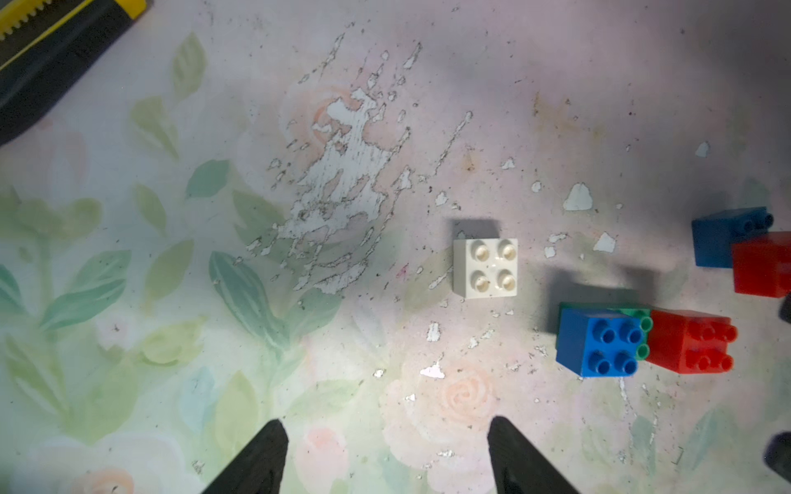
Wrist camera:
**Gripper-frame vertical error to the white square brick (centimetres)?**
up by 1.6 centimeters

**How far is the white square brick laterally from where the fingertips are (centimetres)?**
right by 5.6 centimeters

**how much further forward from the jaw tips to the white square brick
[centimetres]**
7.6 centimeters

